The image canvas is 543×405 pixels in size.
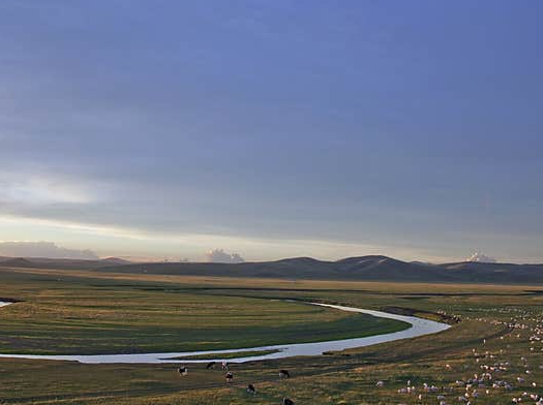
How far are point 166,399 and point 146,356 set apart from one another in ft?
61.2

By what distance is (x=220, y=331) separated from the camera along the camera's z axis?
197 ft

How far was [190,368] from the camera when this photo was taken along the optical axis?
39.2m

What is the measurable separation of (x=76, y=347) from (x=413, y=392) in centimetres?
3283

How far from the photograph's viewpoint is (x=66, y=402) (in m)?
28.3

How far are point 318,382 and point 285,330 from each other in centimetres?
2898

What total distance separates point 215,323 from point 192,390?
112ft

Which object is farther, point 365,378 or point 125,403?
point 365,378

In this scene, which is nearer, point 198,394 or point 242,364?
point 198,394

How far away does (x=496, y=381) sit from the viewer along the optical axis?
31.4m

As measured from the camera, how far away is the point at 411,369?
36.7 metres

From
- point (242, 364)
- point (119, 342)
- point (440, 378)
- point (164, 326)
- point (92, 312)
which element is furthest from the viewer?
point (92, 312)

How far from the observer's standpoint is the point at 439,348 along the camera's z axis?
46521 mm

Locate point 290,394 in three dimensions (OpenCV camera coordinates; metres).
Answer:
(1.10, 11.41, 30.12)

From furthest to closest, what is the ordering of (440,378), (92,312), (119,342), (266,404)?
(92,312), (119,342), (440,378), (266,404)

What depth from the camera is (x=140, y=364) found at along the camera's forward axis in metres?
40.9

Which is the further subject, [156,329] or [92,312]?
[92,312]

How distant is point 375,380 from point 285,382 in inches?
232

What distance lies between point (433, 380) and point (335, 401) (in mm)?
8483

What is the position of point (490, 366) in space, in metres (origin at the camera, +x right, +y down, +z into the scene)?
(15.92, 11.95, 36.66)

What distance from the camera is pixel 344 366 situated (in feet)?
131

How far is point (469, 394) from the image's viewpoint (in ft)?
94.0

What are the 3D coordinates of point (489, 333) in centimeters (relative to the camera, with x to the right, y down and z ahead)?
(2398, 1445, 5580)
